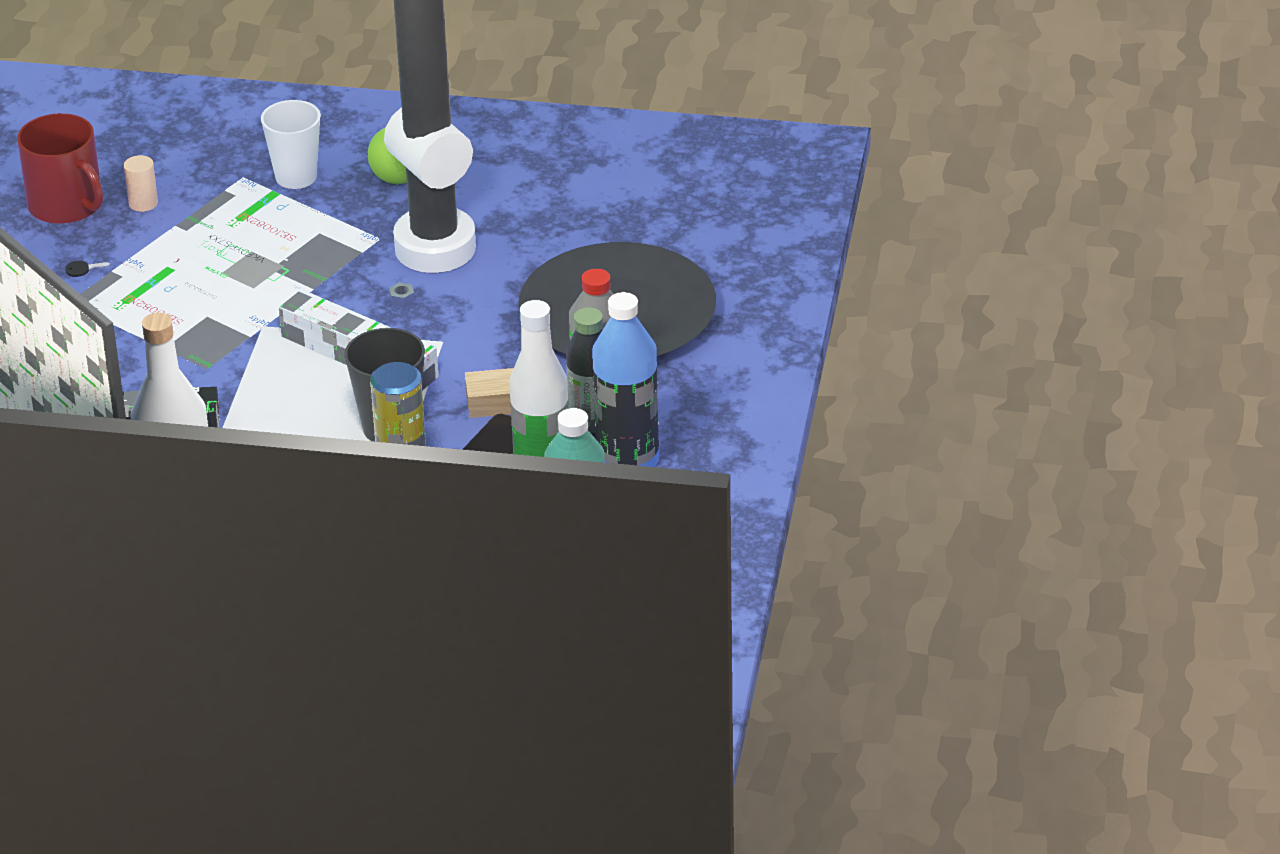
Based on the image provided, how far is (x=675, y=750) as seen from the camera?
144.99 inches

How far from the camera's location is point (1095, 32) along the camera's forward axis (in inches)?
239.25

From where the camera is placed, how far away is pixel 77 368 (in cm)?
370.1

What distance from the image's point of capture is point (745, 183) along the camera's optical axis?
4.562 meters

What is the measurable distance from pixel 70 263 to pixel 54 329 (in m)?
0.770

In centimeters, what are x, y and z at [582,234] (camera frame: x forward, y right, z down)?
(449.2, -6.6, -22.0)

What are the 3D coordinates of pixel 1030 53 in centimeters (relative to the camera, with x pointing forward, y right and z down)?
(603.6, 60.1, -57.5)

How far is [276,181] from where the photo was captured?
458.6 centimetres

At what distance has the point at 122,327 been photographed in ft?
14.350

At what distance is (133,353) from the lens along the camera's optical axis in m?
4.337

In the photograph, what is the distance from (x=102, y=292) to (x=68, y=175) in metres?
0.159

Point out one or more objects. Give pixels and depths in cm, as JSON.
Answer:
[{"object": "block", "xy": [488, 392], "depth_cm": 422.3}, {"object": "nut", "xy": [401, 294], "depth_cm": 440.8}]

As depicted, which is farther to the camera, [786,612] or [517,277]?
[786,612]

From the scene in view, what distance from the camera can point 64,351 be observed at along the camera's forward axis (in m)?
3.709

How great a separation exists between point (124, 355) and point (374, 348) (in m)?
0.315

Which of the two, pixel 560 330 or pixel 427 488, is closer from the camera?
pixel 427 488

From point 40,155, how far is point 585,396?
754 millimetres

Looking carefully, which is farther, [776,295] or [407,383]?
[776,295]
